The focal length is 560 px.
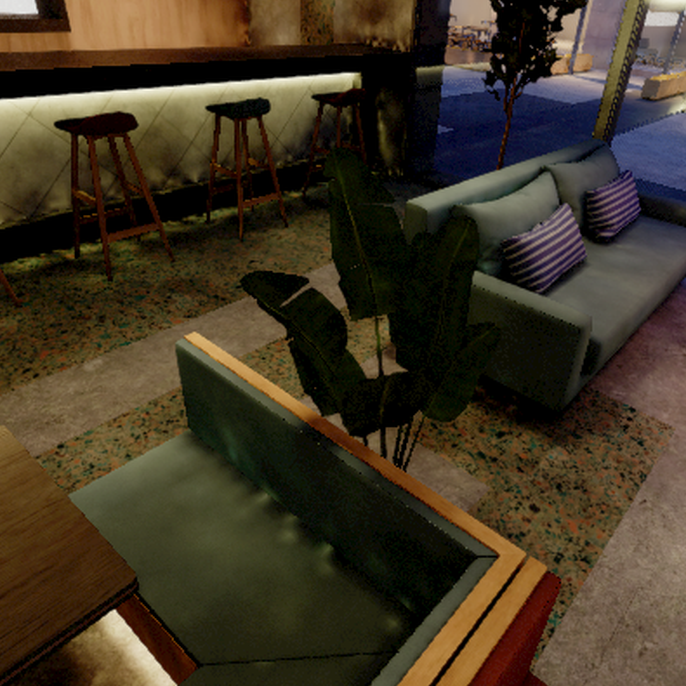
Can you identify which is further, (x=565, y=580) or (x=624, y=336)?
(x=624, y=336)

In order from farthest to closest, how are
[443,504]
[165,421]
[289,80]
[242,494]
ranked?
[289,80] > [165,421] > [242,494] > [443,504]

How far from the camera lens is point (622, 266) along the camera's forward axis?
313 cm

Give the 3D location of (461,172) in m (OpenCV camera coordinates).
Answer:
(1.65, -2.35, 7.47)

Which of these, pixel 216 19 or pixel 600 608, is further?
pixel 216 19

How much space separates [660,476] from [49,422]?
2.76 meters

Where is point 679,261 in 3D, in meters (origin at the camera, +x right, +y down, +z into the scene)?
(2.12, -0.52, 3.24)

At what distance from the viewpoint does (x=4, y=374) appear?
2.96 meters

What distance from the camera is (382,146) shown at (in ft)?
19.2

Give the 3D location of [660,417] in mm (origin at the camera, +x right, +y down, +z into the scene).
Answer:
(1657, 388, 2709)

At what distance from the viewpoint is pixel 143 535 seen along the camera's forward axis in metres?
1.64

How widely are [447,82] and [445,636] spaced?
15.1 m

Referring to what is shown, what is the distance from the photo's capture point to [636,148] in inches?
363

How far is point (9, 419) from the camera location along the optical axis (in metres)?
2.69

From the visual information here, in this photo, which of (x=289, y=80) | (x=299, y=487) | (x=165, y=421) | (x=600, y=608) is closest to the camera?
(x=299, y=487)

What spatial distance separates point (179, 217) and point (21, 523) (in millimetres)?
3752

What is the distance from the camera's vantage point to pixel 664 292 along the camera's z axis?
10.1ft

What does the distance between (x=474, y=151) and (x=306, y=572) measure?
8082mm

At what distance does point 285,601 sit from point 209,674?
23 cm

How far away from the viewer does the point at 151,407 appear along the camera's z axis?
2.76 m

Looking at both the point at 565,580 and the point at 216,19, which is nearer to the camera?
the point at 565,580

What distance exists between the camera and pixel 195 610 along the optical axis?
1449mm

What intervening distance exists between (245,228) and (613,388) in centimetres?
303
